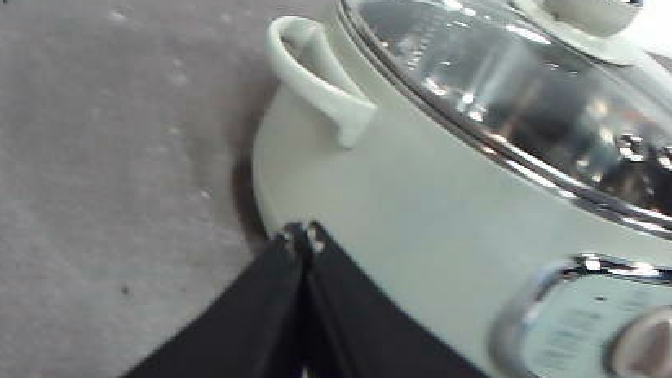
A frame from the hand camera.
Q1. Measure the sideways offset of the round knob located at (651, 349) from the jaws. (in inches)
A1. 5.8 right

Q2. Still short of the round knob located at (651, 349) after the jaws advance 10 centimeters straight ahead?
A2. Yes

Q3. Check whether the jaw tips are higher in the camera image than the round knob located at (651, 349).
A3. Yes

